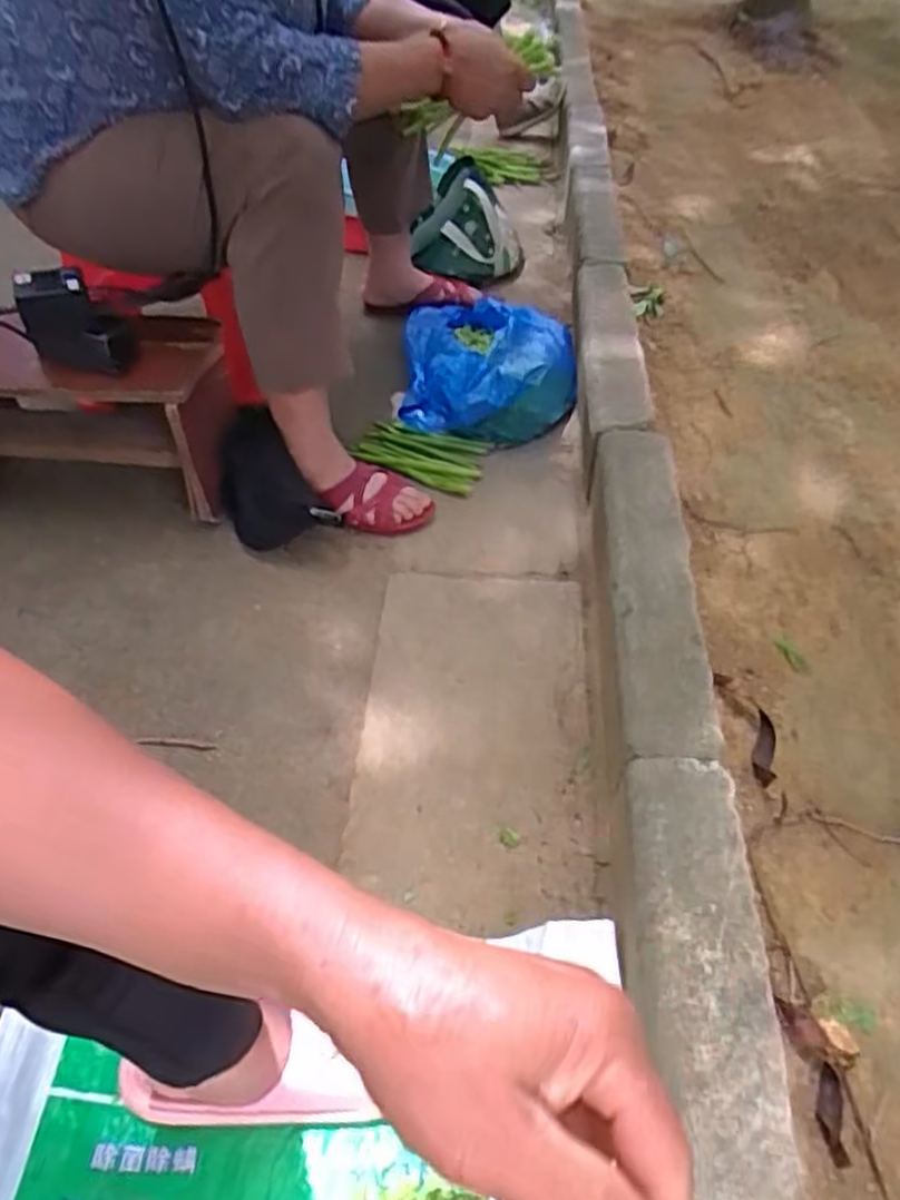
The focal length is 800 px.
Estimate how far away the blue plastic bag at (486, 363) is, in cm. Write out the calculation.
Endpoints: (407, 371), (576, 372)
Real span ≈ 27.3 cm
Span in pixels = sqrt((576 - 407)^2 + (372 - 371)^2) = 169 px
Distance = focal length * real span / span in pixels = 800 * 27.3 / 169 = 129.2 cm
